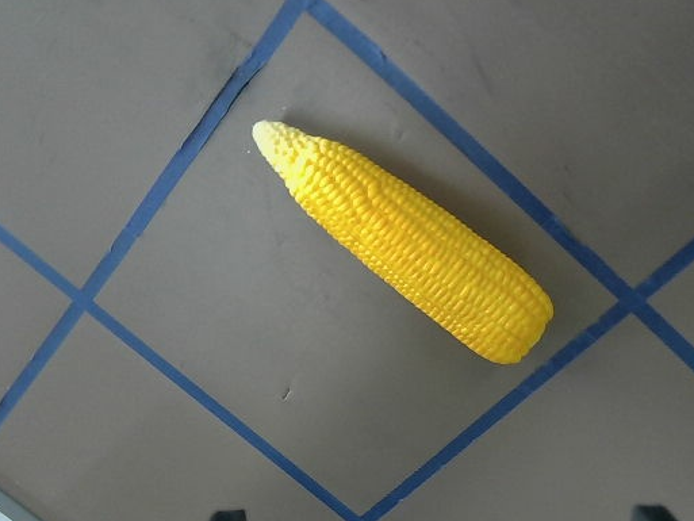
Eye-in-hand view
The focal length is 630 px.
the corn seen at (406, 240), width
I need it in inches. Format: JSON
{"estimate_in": 1.8}
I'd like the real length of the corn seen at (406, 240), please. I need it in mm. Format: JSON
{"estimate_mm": 181}
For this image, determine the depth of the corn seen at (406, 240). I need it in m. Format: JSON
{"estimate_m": 0.311}
